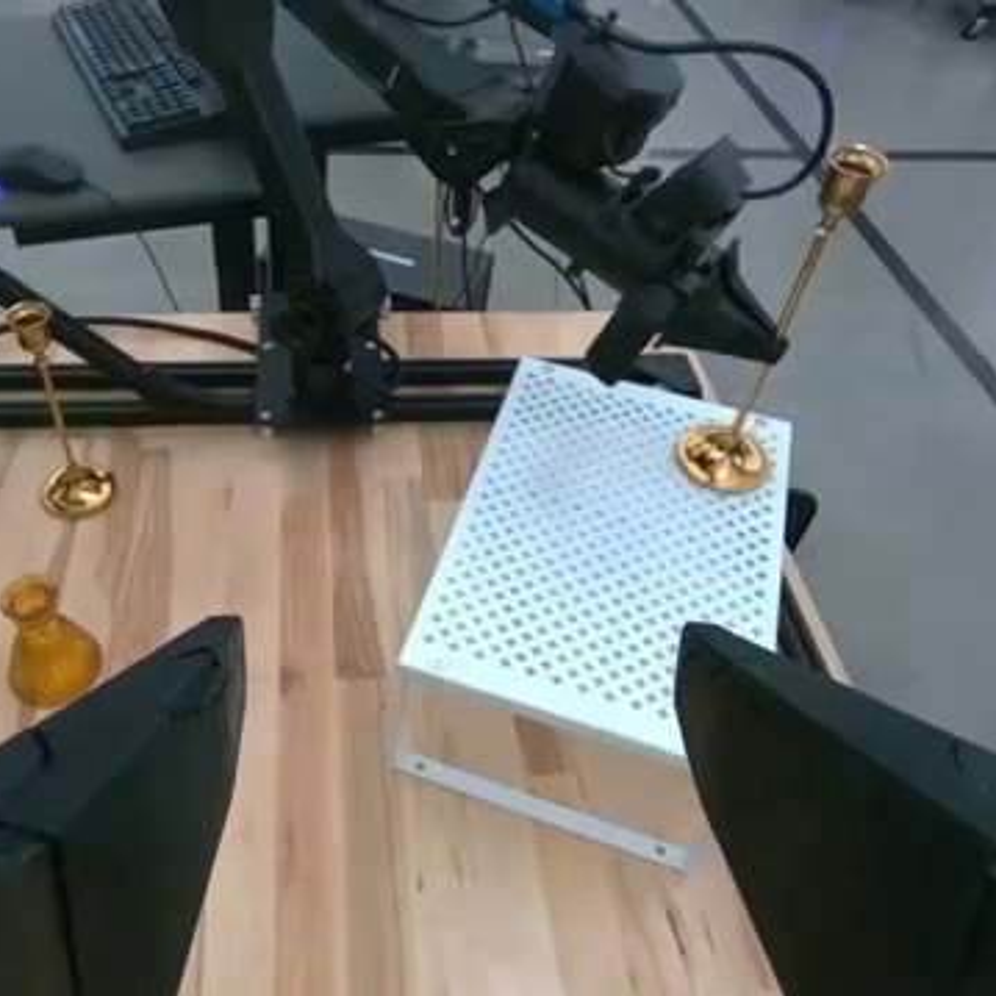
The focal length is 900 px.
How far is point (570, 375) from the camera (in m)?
0.74
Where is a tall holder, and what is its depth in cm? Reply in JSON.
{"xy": [725, 461], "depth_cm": 66.6}
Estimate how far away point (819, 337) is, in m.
2.52
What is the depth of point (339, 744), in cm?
65.5
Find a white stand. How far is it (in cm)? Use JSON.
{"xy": [603, 553], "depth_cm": 60.9}
